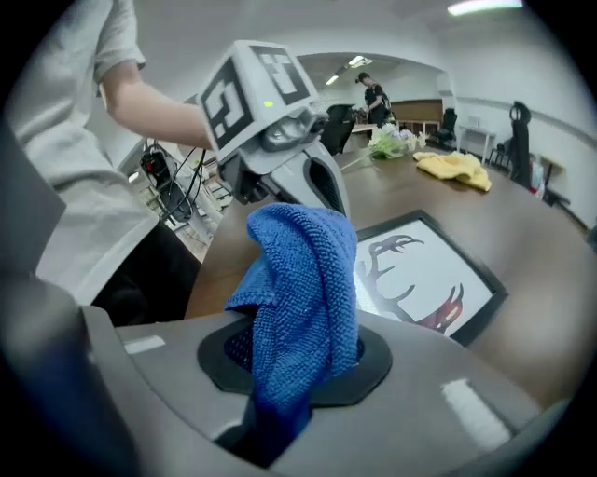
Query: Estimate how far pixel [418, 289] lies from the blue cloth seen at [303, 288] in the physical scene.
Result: 10.7 centimeters
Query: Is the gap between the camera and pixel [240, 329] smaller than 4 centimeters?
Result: No
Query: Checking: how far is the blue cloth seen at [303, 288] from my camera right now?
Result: 7.1 centimeters
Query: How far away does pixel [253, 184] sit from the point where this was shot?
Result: 12.8 centimeters
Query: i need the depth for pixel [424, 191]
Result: 20.6 centimeters
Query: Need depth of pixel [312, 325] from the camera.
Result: 6.6 centimeters
